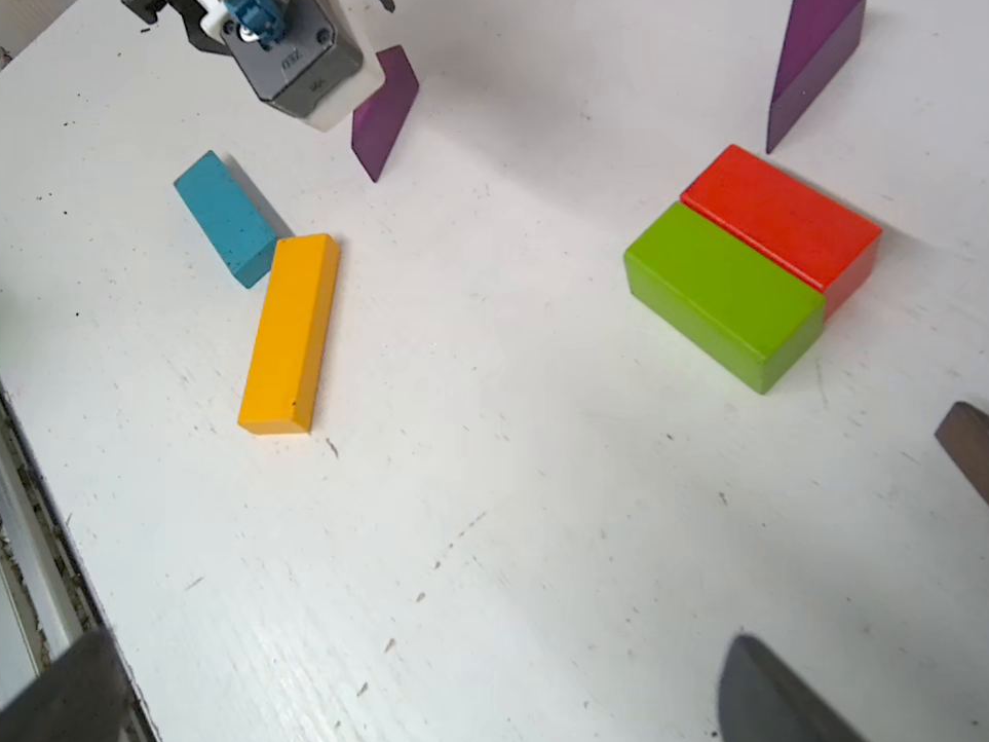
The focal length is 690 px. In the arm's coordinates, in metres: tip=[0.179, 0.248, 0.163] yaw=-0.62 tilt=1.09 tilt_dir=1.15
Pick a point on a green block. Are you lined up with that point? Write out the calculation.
Green block: at (707, 282)
Spot straight below the gripper: (586, 734)
Gap right in the image ≈ 0.065 m
Gap up in the image ≈ 0.125 m
Image right, in the arm's axes = (cos(yaw), sin(yaw)) = (cos(-0.62), sin(-0.62)) = (0.814, -0.581)
Image up, in the arm's axes = (-sin(yaw), cos(yaw)) = (0.581, 0.814)
Move = gap right * image right + gap up * image up = 0.065 * (0.814, -0.581) + 0.125 * (0.581, 0.814) = (0.126, 0.064) m
Target = tip + move = (0.179, 0.248) + (0.126, 0.064) = (0.305, 0.312) m
Distance to move = sqrt(0.126^2 + 0.064^2) = 0.141 m
Lined up (within 0.02 m)? 0.141 >= 0.02, so no
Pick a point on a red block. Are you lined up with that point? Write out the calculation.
Red block: at (755, 200)
Spot straight below the gripper: (586, 734)
Gap right in the image ≈ 0.086 m
Gap up in the image ≈ 0.151 m
Image right, in the arm's axes = (cos(yaw), sin(yaw)) = (cos(-0.62), sin(-0.62)) = (0.814, -0.581)
Image up, in the arm's axes = (-sin(yaw), cos(yaw)) = (0.581, 0.814)
Move = gap right * image right + gap up * image up = 0.086 * (0.814, -0.581) + 0.151 * (0.581, 0.814) = (0.158, 0.073) m
Target = tip + move = (0.179, 0.248) + (0.158, 0.073) = (0.337, 0.321) m
Distance to move = sqrt(0.158^2 + 0.073^2) = 0.174 m
Lined up (within 0.02 m)? 0.174 >= 0.02, so no
